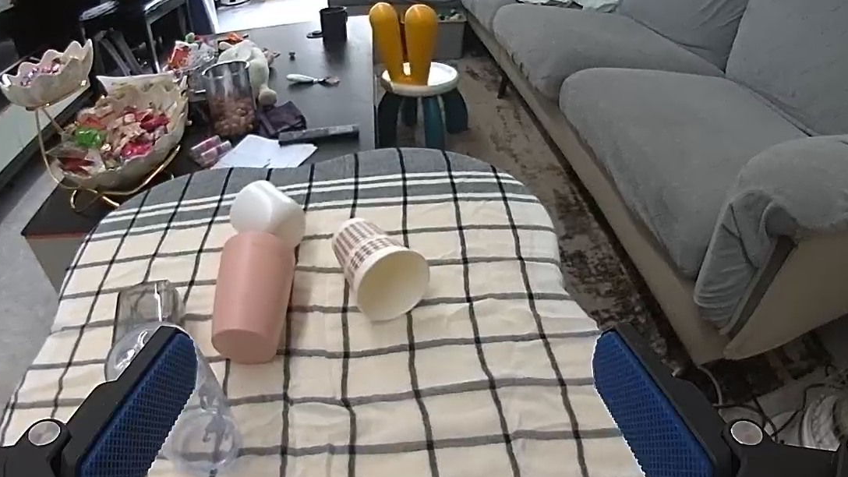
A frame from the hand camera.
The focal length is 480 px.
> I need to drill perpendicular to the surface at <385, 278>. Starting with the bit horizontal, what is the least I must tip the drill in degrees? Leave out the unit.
8
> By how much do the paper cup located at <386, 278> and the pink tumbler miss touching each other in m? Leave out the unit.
0.042
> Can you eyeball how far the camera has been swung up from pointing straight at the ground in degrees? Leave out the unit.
49
